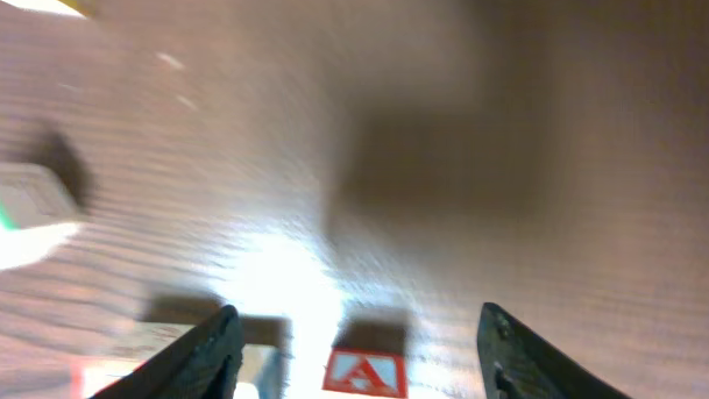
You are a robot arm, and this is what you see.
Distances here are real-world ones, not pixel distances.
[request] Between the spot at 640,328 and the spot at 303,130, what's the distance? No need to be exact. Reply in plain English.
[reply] Roughly 6 inches in a straight line.
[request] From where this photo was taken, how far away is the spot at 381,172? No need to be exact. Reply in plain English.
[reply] 6 inches from the camera.
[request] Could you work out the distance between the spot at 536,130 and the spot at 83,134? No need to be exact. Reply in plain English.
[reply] Looks like 7 inches.
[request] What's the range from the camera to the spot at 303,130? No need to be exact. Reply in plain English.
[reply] Roughly 6 inches from the viewpoint.
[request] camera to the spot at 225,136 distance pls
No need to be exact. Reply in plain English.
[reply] The spot at 225,136 sits about 6 inches away.
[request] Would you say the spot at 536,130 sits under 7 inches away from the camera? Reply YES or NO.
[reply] YES
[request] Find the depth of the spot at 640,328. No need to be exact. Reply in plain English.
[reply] It's about 6 inches away.
